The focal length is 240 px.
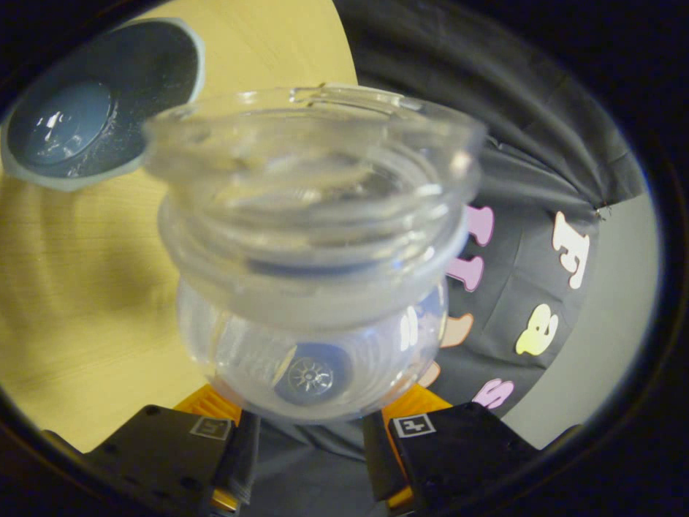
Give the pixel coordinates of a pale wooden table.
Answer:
(61, 300)

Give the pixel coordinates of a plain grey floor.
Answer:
(608, 323)

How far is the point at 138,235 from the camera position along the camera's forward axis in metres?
0.183

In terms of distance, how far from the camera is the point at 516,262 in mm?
755

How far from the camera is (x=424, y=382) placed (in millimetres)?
733

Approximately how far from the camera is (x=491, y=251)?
0.774 m

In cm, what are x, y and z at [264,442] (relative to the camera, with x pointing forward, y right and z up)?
(71.4, -32.3, -94.4)

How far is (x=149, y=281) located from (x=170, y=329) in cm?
10.2

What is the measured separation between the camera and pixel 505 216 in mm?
786

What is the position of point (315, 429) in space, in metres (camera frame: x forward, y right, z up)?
(0.732, -0.090, -0.798)

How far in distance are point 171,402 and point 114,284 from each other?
0.304 meters

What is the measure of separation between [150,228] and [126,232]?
33mm

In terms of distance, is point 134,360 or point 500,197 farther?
point 500,197

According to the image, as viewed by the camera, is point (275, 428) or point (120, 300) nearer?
point (120, 300)

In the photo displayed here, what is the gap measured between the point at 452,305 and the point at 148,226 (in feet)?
2.777

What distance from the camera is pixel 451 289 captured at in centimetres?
77.1

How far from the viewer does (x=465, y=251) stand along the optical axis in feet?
2.580

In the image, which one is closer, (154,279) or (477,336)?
(154,279)

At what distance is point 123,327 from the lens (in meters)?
0.178
